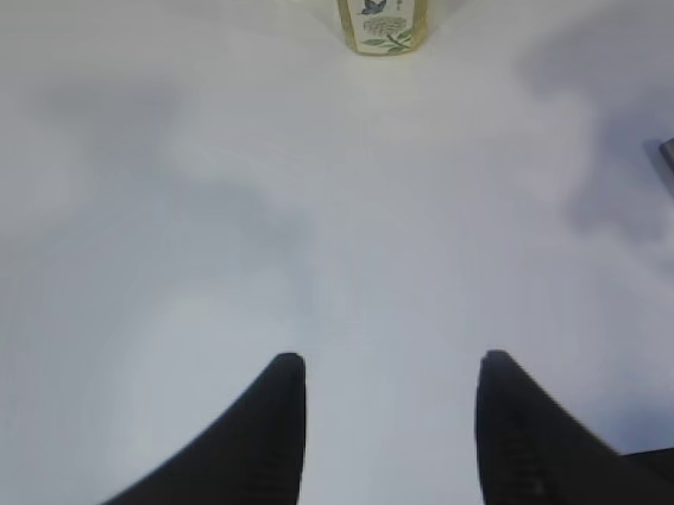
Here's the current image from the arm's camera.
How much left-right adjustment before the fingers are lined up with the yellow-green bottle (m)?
Left 0.003m.
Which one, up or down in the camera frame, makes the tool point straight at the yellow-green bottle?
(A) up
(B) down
A
